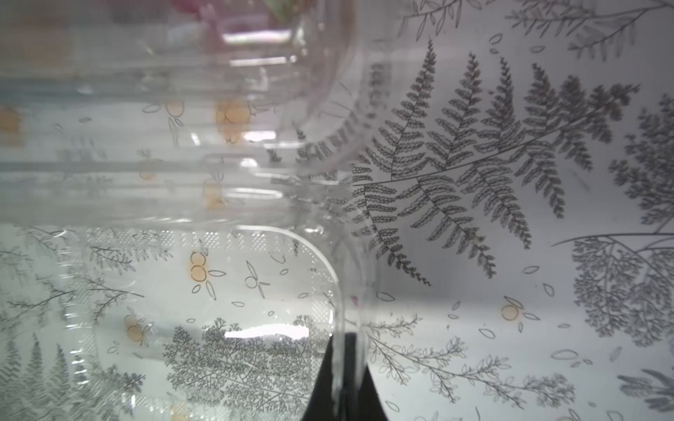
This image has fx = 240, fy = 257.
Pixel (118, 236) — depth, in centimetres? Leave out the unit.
14
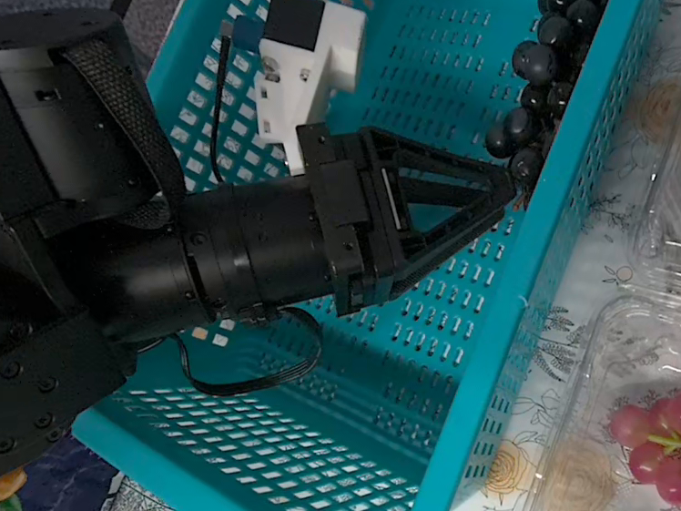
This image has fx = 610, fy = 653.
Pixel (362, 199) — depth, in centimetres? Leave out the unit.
28
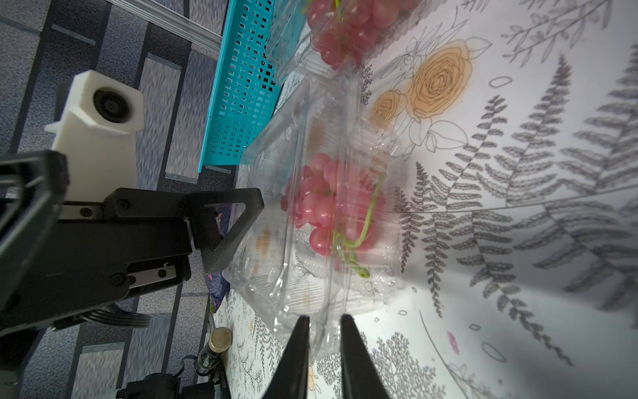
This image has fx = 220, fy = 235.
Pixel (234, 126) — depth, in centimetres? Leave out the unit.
41
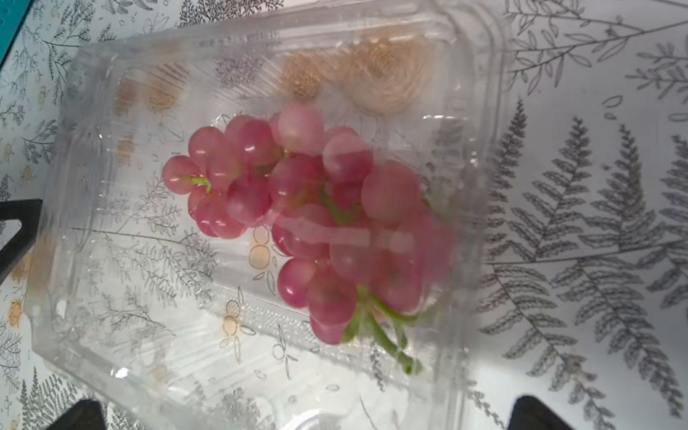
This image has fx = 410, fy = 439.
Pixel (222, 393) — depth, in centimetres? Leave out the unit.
21
